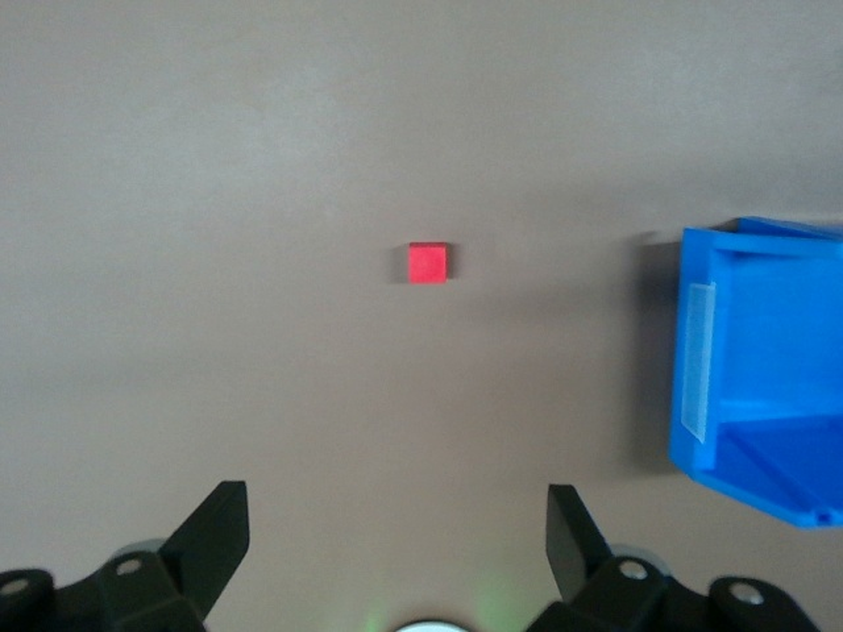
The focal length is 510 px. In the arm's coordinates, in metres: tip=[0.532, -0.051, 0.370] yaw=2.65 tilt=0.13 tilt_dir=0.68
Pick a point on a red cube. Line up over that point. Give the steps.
Red cube: at (427, 263)
Spot straight below the gripper: (433, 308)
Error right in the image ≈ -0.004 m
Error up in the image ≈ 0.047 m
Image right, in the arm's axes = (cos(yaw), sin(yaw)) = (cos(2.65), sin(2.65)) = (-0.882, 0.472)
Image up, in the arm's axes = (-sin(yaw), cos(yaw)) = (-0.472, -0.882)
Move = error right × image right + error up × image up = -0.004 × (-0.882, 0.472) + 0.047 × (-0.472, -0.882) = (-0.019, -0.043) m
New position = tip + move = (0.532, -0.051) + (-0.019, -0.043) = (0.513, -0.094) m
Distance to move = √((-0.019)² + (-0.043)²) = 0.047 m
Already lined up (within 0.02 m)? 0.047 ≥ 0.02, so no
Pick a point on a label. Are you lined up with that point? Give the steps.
Label: at (700, 360)
Spot straight below the gripper: (433, 308)
Error right in the image ≈ 0.247 m
Error up in the image ≈ -0.041 m
Image right, in the arm's axes = (cos(yaw), sin(yaw)) = (cos(2.65), sin(2.65)) = (-0.882, 0.472)
Image up, in the arm's axes = (-sin(yaw), cos(yaw)) = (-0.472, -0.882)
Move = error right × image right + error up × image up = 0.247 × (-0.882, 0.472) + (-0.041) × (-0.472, -0.882) = (-0.199, 0.153) m
New position = tip + move = (0.532, -0.051) + (-0.199, 0.153) = (0.333, 0.102) m
Distance to move = √((-0.199)² + 0.153²) = 0.251 m
Lined up (within 0.02 m)? 0.251 ≥ 0.02, so no
